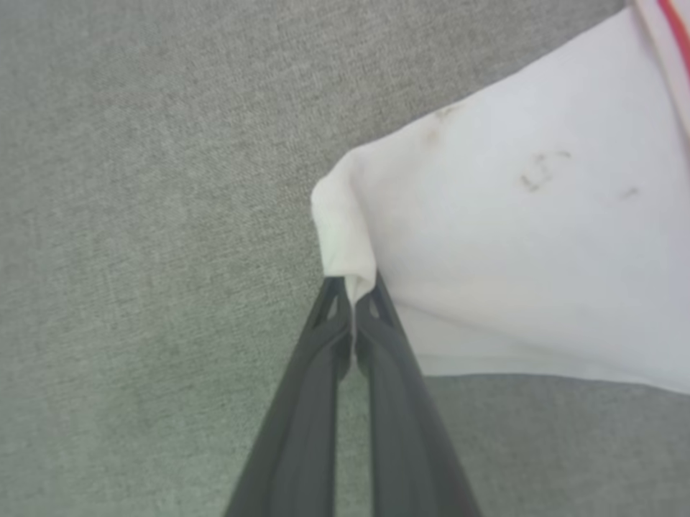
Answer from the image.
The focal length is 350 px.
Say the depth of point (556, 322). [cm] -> 9.3 centimetres
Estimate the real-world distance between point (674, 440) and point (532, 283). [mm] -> 59 millimetres
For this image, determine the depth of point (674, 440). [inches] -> 3.5 inches
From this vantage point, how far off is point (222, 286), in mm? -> 115 millimetres
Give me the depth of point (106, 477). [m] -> 0.124 metres
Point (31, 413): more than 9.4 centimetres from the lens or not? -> yes
